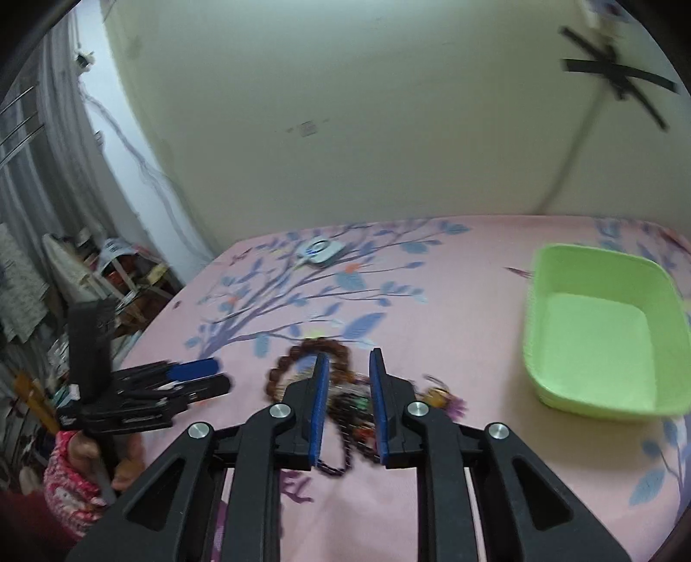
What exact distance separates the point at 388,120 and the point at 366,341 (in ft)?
1.019

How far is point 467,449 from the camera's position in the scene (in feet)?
0.201

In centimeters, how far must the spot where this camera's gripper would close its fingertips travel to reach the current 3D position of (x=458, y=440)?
7.4

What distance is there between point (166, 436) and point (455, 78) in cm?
60.9

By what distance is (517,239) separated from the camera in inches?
12.28

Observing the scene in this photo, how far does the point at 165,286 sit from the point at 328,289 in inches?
25.70

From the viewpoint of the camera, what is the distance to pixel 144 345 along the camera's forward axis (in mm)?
465

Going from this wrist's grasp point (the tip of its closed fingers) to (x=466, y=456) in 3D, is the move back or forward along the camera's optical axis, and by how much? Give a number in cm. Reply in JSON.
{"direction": "back", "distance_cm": 6.8}

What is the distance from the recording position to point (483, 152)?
29.9 cm

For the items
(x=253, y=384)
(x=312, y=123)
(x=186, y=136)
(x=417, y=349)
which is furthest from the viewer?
(x=186, y=136)

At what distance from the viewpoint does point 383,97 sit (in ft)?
0.983

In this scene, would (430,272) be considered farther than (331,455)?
Yes

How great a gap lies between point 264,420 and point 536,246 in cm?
37.2

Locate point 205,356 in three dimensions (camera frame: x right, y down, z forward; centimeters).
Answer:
(-21.5, 9.4, 35.4)

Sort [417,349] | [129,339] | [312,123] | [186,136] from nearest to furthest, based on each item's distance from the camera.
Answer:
[417,349] → [312,123] → [186,136] → [129,339]

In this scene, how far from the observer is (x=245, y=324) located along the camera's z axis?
14.90 inches

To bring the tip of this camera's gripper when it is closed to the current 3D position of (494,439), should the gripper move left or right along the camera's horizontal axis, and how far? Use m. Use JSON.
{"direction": "right", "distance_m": 0.041}

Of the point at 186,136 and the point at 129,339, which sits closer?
the point at 186,136

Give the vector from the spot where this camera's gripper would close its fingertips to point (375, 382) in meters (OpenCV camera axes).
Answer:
(0.010, -0.003, -0.033)

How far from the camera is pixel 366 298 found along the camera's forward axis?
33.1cm

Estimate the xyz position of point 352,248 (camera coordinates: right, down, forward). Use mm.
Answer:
(9, -78, 445)

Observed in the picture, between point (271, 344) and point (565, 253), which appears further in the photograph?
point (271, 344)

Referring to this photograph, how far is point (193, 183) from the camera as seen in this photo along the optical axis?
1.961 ft

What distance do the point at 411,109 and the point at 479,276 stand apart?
24.7 cm

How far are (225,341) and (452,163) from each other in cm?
42.9

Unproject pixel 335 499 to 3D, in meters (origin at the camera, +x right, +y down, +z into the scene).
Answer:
(-0.009, 0.158, 0.160)

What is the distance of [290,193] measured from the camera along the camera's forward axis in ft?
1.658
